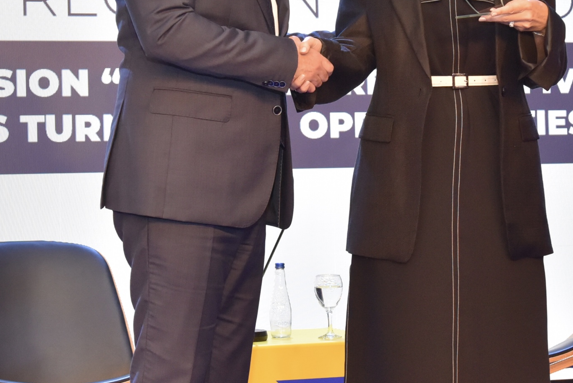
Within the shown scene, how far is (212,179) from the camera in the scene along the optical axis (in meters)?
2.53

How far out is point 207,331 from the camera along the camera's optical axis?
2.59 metres

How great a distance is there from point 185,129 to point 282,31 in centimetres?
41

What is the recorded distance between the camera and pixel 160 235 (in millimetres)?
2541

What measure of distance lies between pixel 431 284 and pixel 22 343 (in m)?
2.10

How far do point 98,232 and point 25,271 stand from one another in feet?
2.28

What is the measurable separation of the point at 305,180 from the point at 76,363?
4.51ft

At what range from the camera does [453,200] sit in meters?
2.68

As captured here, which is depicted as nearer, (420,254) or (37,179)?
(420,254)

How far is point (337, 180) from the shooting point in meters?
5.25

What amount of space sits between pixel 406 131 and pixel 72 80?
8.74 ft

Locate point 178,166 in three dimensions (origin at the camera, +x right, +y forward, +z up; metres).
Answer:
(-0.22, 2.51, 0.05)

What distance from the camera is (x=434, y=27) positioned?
2708 millimetres

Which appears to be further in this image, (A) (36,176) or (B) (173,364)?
(A) (36,176)

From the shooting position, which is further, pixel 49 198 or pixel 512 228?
pixel 49 198

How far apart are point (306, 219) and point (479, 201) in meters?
2.54

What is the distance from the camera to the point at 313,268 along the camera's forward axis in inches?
205

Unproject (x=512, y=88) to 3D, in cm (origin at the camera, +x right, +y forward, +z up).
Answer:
(52, 274, 24)

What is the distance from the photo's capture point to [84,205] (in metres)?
5.09

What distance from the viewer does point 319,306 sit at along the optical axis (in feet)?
16.8

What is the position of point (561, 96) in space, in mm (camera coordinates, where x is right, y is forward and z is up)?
(1254, 5371, 433)
